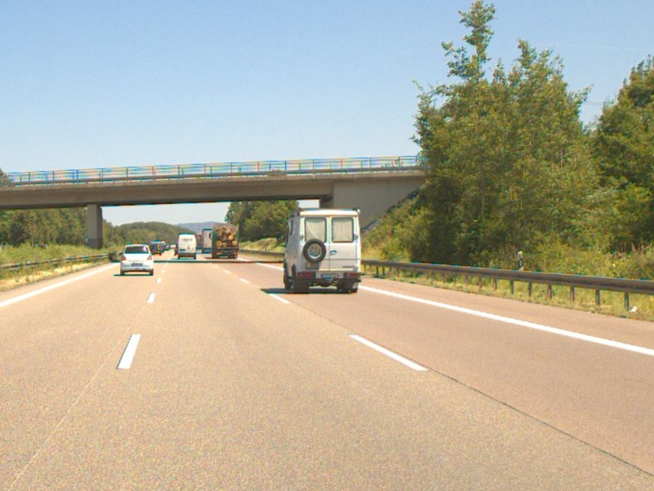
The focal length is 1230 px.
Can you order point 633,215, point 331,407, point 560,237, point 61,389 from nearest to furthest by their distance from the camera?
point 331,407 < point 61,389 < point 560,237 < point 633,215

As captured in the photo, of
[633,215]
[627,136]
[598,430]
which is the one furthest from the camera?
[627,136]

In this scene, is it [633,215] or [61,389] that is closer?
[61,389]

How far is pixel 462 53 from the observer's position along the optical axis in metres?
59.3

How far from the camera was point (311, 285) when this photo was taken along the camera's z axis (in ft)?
130

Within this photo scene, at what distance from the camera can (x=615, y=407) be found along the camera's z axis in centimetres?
1198

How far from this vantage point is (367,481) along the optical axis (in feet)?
26.6

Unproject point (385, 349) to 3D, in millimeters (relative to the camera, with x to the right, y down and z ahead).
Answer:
(850, 1455, 18153)

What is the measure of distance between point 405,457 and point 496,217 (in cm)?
5023

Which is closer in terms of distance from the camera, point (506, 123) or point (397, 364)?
point (397, 364)

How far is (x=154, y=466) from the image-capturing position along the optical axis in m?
8.53

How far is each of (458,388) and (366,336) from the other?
24.8 ft

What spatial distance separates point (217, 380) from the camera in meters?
14.0

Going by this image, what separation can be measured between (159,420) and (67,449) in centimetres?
152

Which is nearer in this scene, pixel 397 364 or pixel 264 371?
pixel 264 371

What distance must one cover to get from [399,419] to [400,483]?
298 centimetres

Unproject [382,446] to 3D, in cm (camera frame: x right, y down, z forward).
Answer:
(42, 147, 958)

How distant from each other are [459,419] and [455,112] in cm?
4787

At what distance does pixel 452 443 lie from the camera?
974 cm

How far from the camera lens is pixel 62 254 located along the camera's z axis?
73487 mm

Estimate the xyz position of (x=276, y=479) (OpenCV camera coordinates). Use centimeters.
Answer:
(-33, 147, 811)

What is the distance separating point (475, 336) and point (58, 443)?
12.1m

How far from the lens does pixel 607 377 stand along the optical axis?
1475 cm
